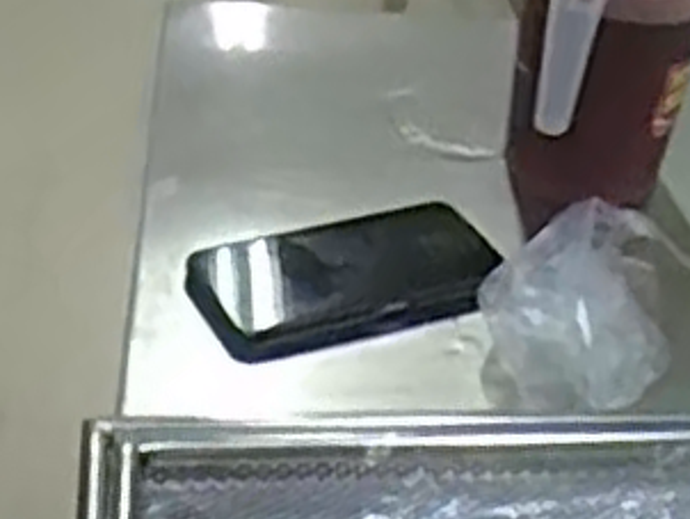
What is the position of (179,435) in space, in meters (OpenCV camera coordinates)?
(-0.072, 0.076, 0.596)

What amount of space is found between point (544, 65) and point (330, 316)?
18.0 centimetres

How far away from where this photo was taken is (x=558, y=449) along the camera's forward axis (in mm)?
615

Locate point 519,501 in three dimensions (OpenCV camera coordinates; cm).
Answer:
(7.5, 10.4, 59.3)

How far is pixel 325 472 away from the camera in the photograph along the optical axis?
0.59m

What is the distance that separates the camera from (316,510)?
1.919 ft

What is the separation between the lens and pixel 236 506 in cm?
58.4

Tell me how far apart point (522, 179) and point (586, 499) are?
296mm

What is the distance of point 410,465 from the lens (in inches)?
23.51

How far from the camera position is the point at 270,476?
593 millimetres

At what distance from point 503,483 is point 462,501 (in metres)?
0.02

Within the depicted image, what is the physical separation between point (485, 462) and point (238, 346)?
15.5 cm

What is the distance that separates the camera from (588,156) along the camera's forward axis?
848mm

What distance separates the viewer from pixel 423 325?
721mm

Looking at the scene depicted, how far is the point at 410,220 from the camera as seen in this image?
775mm

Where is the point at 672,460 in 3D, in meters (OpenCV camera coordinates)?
(0.145, 0.089, 0.611)

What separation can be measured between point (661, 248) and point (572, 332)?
0.16 m

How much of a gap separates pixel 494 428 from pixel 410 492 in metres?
0.06
